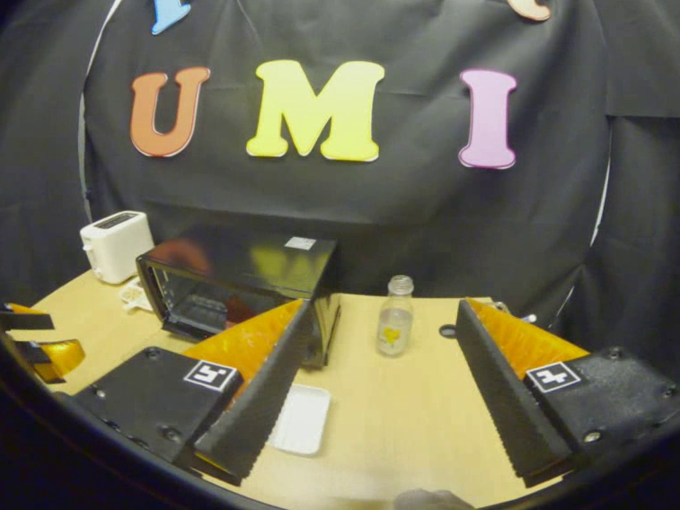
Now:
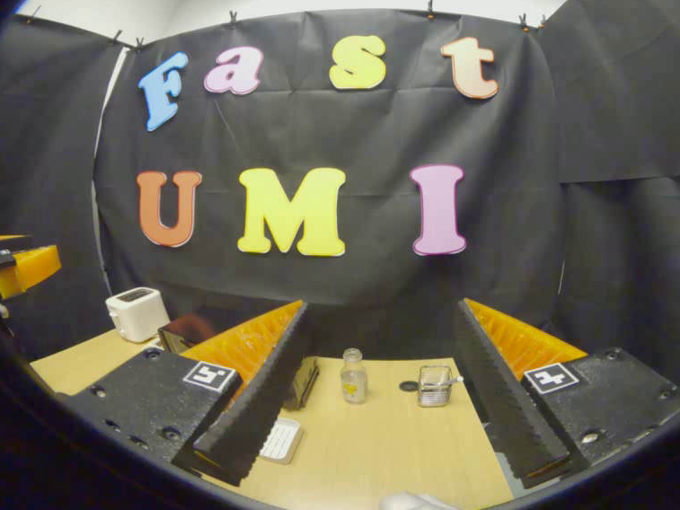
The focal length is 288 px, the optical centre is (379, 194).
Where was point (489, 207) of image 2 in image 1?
[537, 126]
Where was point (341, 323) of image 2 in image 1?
[367, 249]
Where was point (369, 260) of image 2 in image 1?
[406, 169]
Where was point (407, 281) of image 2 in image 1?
[447, 198]
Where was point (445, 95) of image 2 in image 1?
[498, 10]
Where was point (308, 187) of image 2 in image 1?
[340, 80]
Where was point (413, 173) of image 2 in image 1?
[464, 75]
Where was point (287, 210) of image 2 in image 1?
[312, 105]
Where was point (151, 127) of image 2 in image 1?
[157, 30]
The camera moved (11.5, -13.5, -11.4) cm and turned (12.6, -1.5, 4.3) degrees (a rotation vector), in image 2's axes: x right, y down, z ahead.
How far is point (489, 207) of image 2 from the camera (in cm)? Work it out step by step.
Same point in image 1: (537, 126)
Lens distortion: too large to triangulate
Estimated depth ≈ 82.9 cm
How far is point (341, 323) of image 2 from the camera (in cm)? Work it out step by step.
Same point in image 1: (367, 249)
Lens distortion: too large to triangulate
Estimated depth ≈ 80.4 cm
